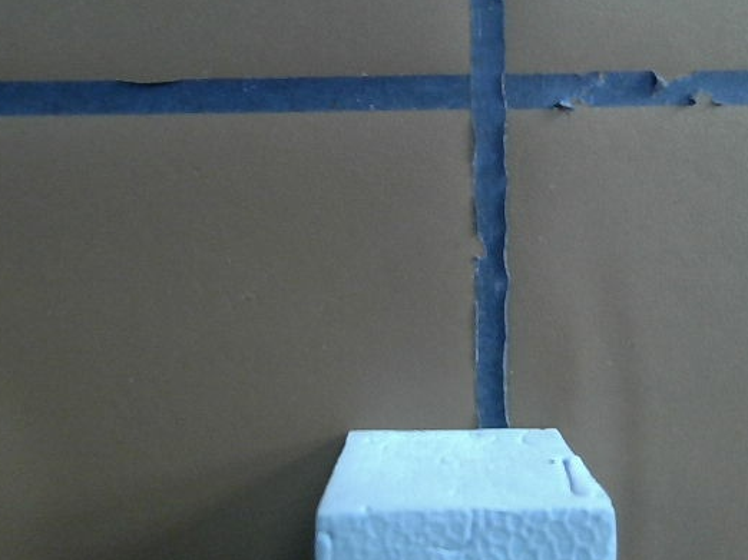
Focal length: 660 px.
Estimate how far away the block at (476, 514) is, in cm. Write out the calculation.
True size ≈ 5.8 cm
Endpoints: (317, 514), (614, 514)
Size in pixels = 614 − 317 = 297 px
Depth = focal length × true size / size in pixels = 660 × 5.8 / 297 = 12.9 cm
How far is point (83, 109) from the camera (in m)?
0.188
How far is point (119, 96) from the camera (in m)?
0.188
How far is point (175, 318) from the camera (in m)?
0.189
